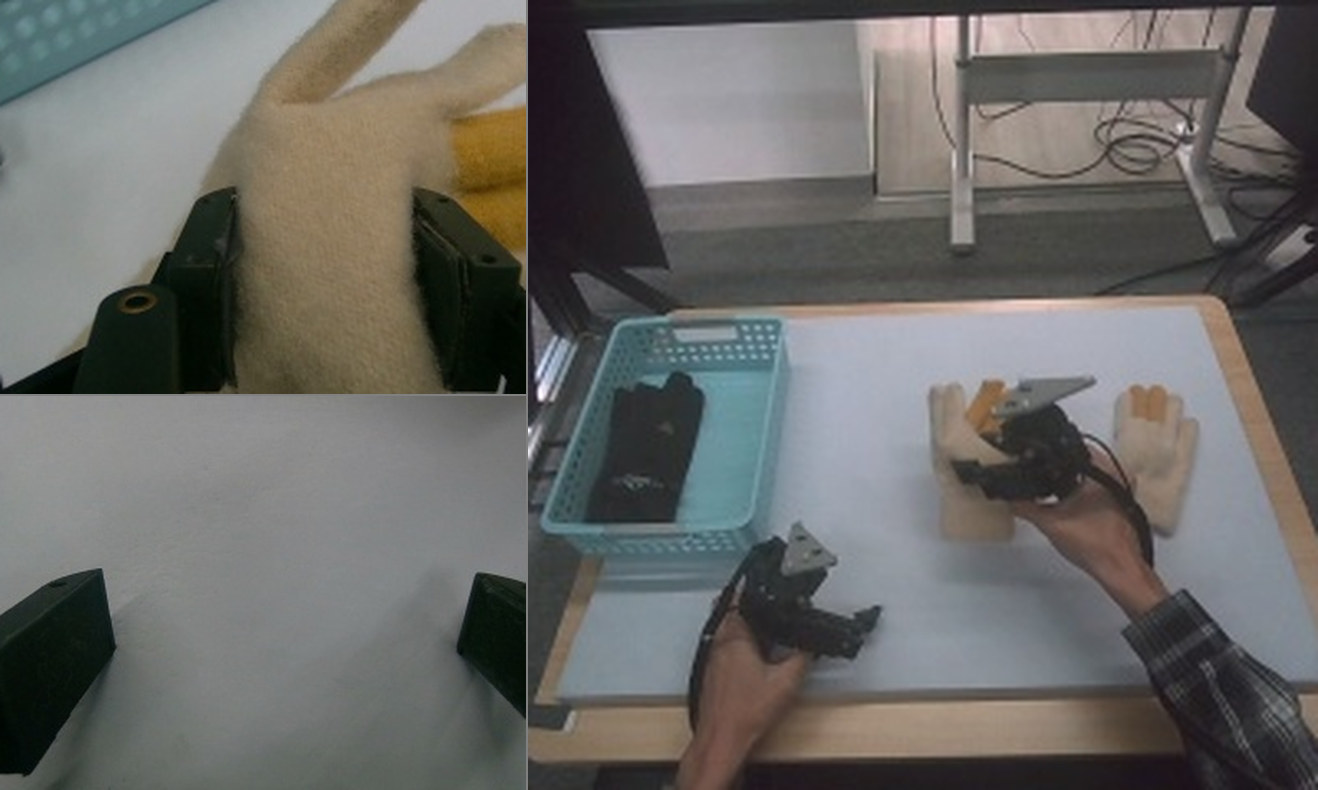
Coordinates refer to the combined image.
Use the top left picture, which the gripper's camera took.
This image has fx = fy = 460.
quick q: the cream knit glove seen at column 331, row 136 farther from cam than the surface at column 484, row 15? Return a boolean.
False
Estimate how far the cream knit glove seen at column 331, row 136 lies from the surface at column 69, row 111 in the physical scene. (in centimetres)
21.8 centimetres.
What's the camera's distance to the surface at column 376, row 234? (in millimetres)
81 millimetres.
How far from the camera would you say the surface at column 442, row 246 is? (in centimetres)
7.8 centimetres.
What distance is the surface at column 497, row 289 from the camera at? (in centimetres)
6.9 centimetres.
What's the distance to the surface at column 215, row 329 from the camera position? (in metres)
0.073 metres.
